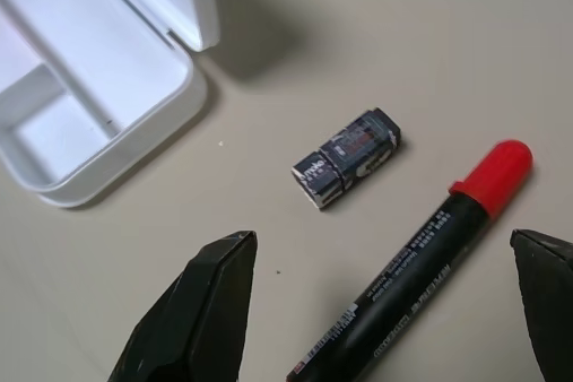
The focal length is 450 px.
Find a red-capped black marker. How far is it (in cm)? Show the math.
Location: (387, 306)
Opposite edges: (391, 262), (431, 296)
Size in the image = sqrt((431 - 391)**2 + (296 - 262)**2) = 52 px
Physical size ~ 1.8 cm
Depth = focal length * physical size / size in the image = 450 * 1.8 / 52 = 15.6 cm
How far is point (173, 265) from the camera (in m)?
0.173
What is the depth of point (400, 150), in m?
0.181
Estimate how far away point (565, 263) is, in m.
0.094
